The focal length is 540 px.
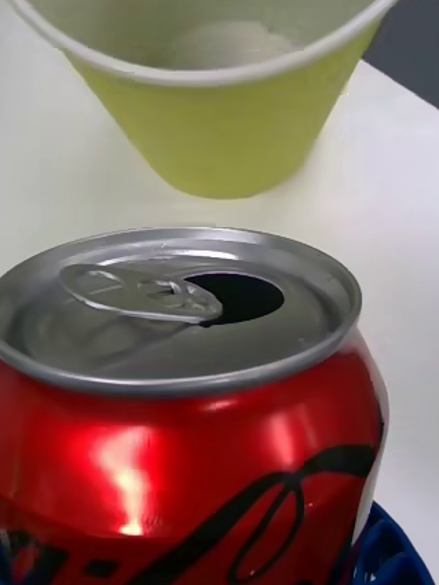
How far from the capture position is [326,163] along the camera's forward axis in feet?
1.468

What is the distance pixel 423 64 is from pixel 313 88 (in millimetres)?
1154

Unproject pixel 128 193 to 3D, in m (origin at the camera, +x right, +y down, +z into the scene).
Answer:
(-0.077, -0.083, 0.460)

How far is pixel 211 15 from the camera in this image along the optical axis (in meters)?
0.451

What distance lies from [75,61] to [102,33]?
0.546ft

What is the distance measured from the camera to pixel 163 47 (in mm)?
455

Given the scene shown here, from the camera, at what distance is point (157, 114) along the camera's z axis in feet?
0.841

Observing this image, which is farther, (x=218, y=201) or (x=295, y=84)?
(x=218, y=201)

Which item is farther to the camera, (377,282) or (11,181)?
(11,181)

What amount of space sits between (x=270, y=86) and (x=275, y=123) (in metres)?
0.052

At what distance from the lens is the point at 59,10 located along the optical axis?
30.2cm

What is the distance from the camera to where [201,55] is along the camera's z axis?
0.460m

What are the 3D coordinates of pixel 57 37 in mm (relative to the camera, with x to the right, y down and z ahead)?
(-65, -102, 218)

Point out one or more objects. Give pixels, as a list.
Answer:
- can (174, 481)

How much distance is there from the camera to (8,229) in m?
0.462

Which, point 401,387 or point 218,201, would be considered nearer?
point 401,387

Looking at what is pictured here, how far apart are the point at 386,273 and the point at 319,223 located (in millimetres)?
65

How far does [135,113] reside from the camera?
26.6cm
